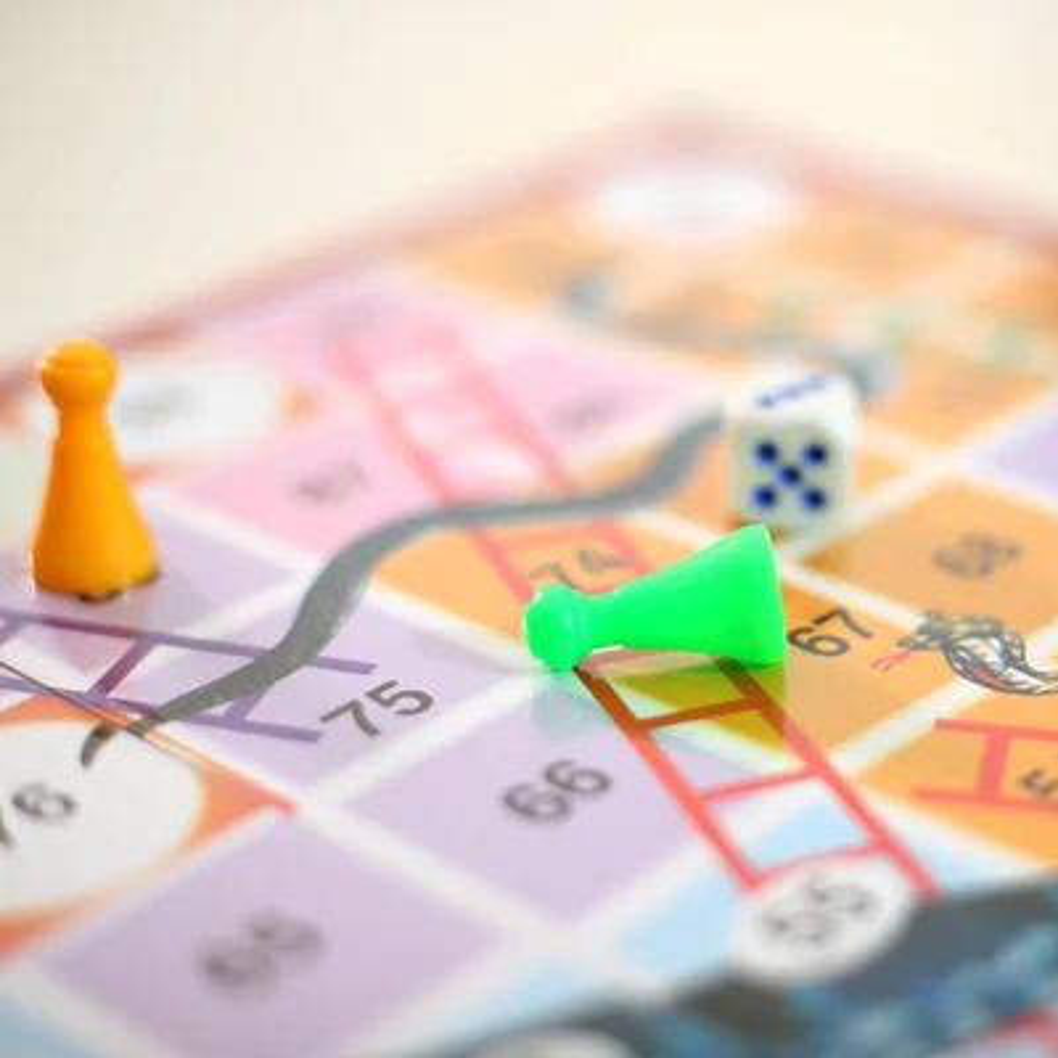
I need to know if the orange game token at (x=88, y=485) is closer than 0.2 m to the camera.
No.
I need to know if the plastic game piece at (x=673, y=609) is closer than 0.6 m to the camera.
Yes.
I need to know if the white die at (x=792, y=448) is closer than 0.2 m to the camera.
No.
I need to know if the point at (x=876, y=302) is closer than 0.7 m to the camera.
Yes.
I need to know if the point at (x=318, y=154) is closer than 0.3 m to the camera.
No.
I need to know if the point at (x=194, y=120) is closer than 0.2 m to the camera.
No.
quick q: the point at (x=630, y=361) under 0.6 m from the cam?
Yes.
